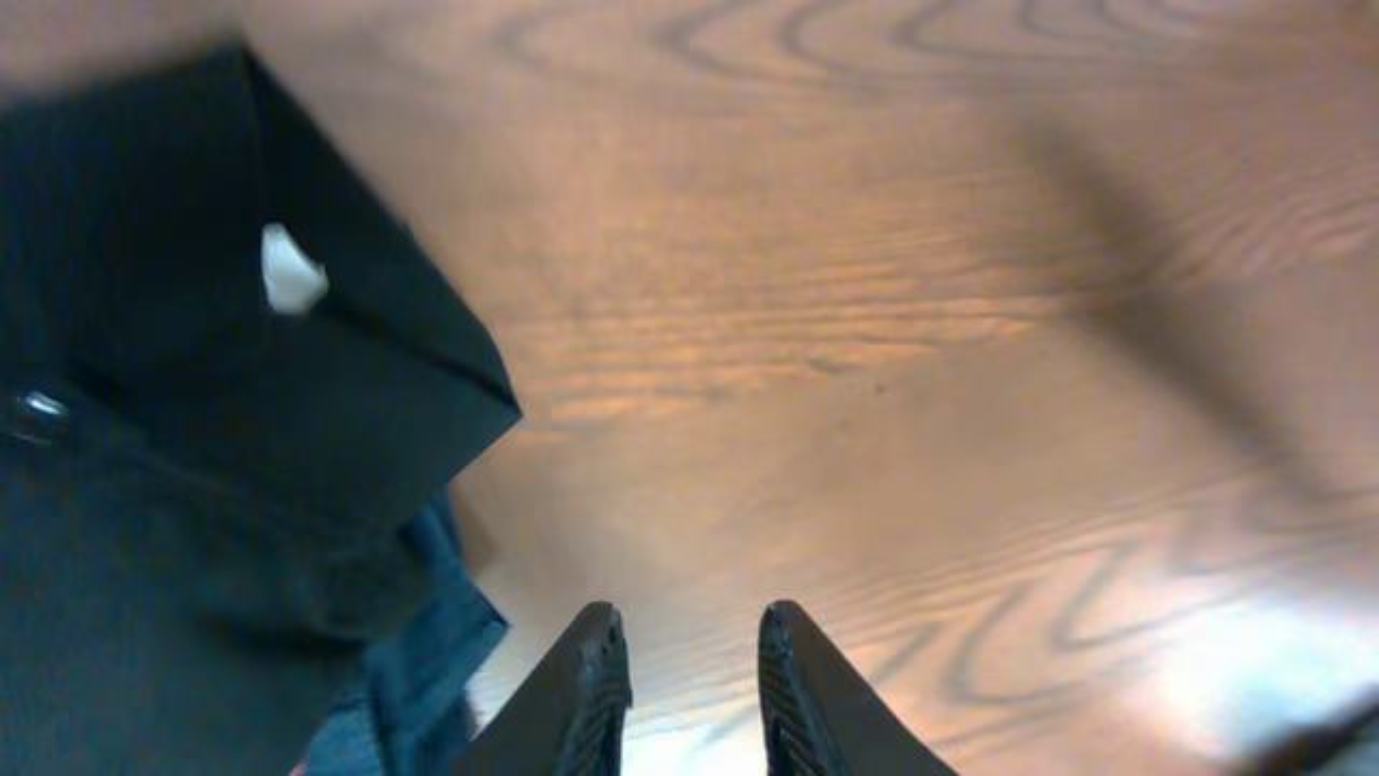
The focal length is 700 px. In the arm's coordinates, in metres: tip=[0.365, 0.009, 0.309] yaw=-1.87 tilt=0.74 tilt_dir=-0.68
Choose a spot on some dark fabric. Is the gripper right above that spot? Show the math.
Dark fabric: pixel (242, 451)
Spot straight below the gripper: (508, 563)
Error right in the image ≈ -0.097 m
Error up in the image ≈ 0.039 m
Image right, in the arm's axes = (cos(yaw), sin(yaw)) = (cos(-1.87), sin(-1.87)) = (-0.295, -0.956)
Image up, in the arm's axes = (-sin(yaw), cos(yaw)) = (0.956, -0.295)
Move = error right · image right + error up · image up = -0.097 · (-0.295, -0.956) + 0.039 · (0.956, -0.295) = (0.066, 0.081) m
New position = tip + move = (0.365, 0.009) + (0.066, 0.081) = (0.431, 0.090) m
Length of the move = √(0.066² + 0.081²) = 0.104 m
Lined up (within 0.02 m)? 0.104 ≥ 0.02, so no
